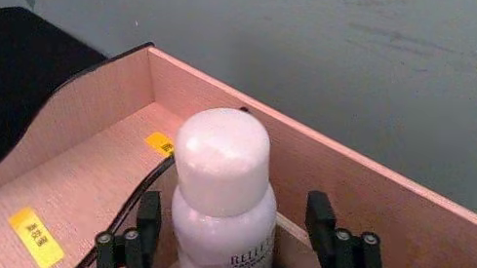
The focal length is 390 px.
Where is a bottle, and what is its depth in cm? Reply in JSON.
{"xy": [223, 209], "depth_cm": 13.8}
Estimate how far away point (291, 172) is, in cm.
24.5
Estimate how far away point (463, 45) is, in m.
0.233
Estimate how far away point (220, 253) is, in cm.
14.6
